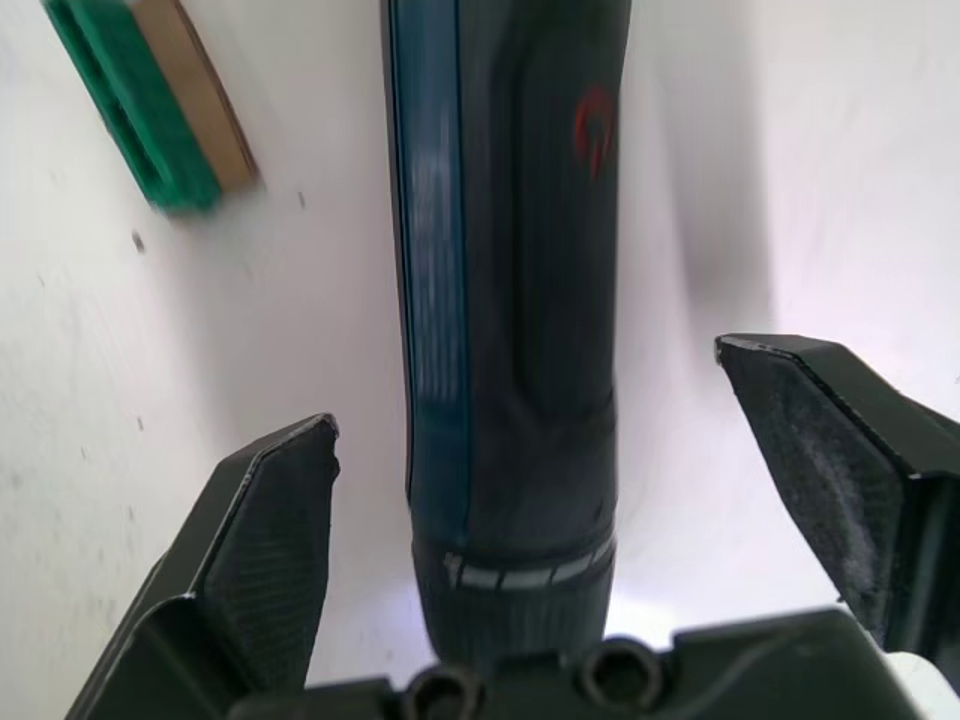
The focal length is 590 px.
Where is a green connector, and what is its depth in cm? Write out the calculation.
Location: (98, 30)
Edges: (103, 117), (167, 83)
Apparent size = √((167 - 103)² + (117 - 83)²) = 72 px
True size ≈ 1.3 cm
Depth = focal length · true size / apparent size = 590 · 1.3 / 72 = 10.7 cm
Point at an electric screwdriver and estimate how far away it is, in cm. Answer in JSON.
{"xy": [504, 86], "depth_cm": 8.1}
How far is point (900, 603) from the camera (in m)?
0.065
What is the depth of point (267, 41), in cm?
11.0
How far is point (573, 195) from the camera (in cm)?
8.8
